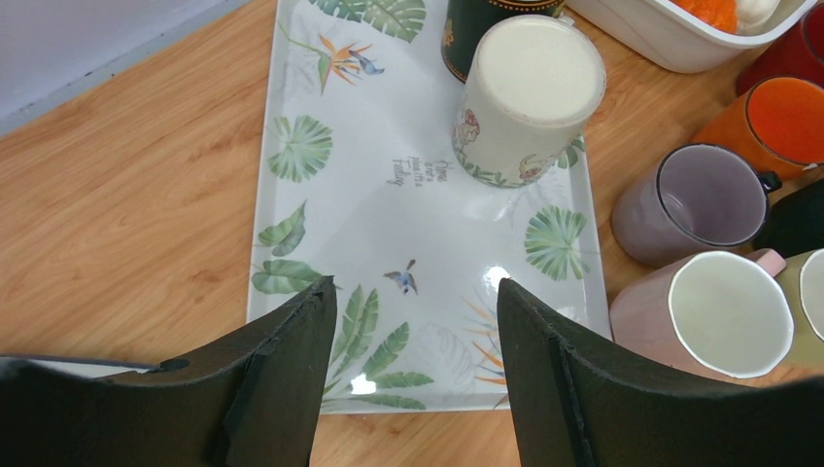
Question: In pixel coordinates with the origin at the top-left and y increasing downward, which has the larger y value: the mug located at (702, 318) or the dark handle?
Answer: The mug.

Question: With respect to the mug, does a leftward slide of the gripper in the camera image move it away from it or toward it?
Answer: Away from it.

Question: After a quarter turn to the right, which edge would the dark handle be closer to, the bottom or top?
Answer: Bottom.

